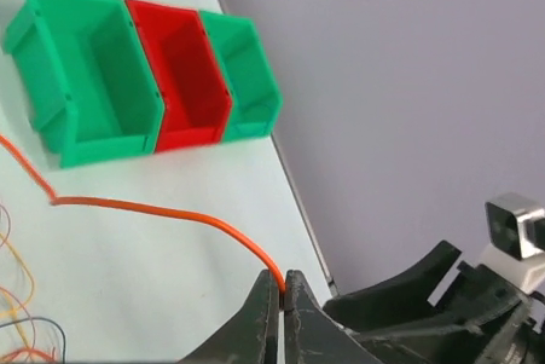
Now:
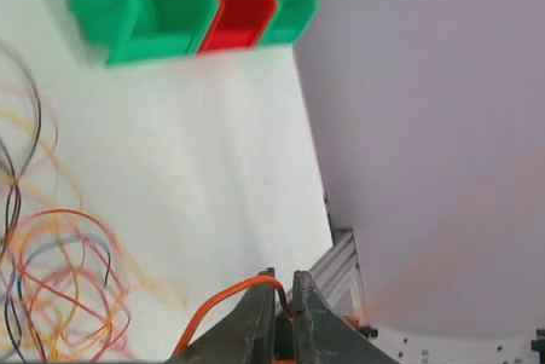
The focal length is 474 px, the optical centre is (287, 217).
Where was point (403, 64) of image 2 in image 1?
[378, 139]
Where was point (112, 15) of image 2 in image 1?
[60, 124]
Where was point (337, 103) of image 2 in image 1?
[327, 186]
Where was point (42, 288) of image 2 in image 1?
out of view
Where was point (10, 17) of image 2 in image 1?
out of view
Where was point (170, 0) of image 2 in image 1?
[127, 110]
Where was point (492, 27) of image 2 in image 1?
[450, 90]
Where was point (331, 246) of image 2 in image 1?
hidden
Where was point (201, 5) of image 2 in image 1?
[149, 109]
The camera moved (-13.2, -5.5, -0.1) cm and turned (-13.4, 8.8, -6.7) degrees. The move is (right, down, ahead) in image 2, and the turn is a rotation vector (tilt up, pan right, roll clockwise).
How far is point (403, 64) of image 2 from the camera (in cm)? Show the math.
In image 1: (378, 139)
Lens distortion: small
With the camera's turn undone = (378, 139) rotated by (13.4, -8.8, 6.7) degrees = (323, 29)
Shift in x = 323 - 403 = -80 px
Pixels from centre = 323 - 287 = 36 px
Depth = (focal length · move right - pixels from centre · move ahead) / shift = (474 · (-13.2) - 36 · (-0.1)) / (-80) = (-6256.8 - (-3.6)) / (-80) = -6253.2 / (-80) = 78.2 cm
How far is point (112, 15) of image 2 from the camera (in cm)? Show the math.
In image 1: (60, 124)
Lens distortion: small
With the camera's turn undone = (60, 124) rotated by (13.4, -8.8, 6.7) degrees = (-42, -52)
Shift in x = -42 - 112 = -154 px
Pixels from centre = -42 - 287 = -329 px
Depth = (focal length · move right - pixels from centre · move ahead) / shift = (474 · (-13.2) - (-329) · (-0.1)) / (-154) = (-6256.8 - 32.9) / (-154) = -6289.7 / (-154) = 40.8 cm
